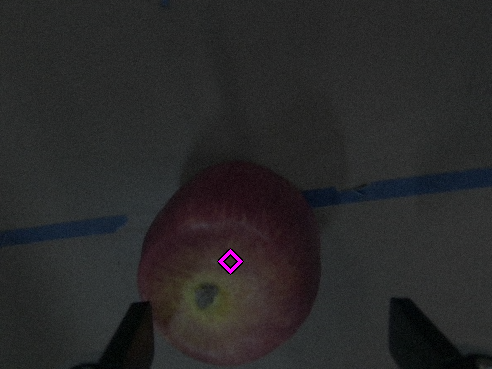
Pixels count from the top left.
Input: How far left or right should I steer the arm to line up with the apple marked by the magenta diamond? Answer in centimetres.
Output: 1.5 left
